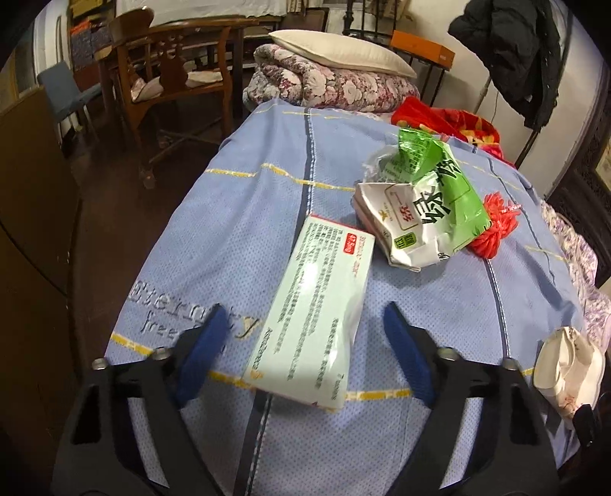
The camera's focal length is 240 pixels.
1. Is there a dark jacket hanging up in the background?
Yes, at the upper right.
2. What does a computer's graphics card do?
It processes and produces the images that are shown on the screen.
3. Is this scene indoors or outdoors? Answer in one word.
Indoors
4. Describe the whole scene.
A pale box with printed text lies on a blue cloth with yellow stripes, between the jaws of a dark gripper. Behind it are a green and white wrapper and some red items. Further back there are wooden chairs, a folded floral quilt with a pillow on top, and a dark jacket hanging up.
5. How far into the scene is the pale box at (317, 317), counting from the camera? (in mm) Reply in plain English.
The camera is 106 mm from the pale box at (317, 317).
